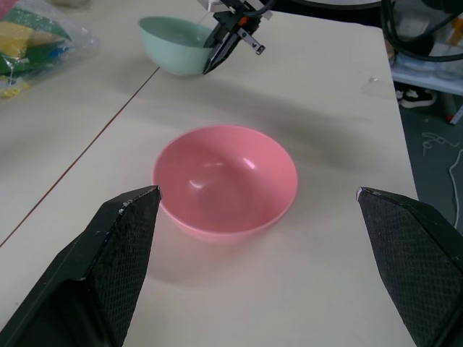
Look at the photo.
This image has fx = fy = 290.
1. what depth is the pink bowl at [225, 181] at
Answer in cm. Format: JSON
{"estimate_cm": 29.3}
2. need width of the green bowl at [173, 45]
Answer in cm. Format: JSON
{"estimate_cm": 9.4}
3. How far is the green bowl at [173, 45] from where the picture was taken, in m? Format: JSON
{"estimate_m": 0.360}
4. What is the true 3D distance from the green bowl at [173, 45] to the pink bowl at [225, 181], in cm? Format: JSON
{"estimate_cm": 19.6}
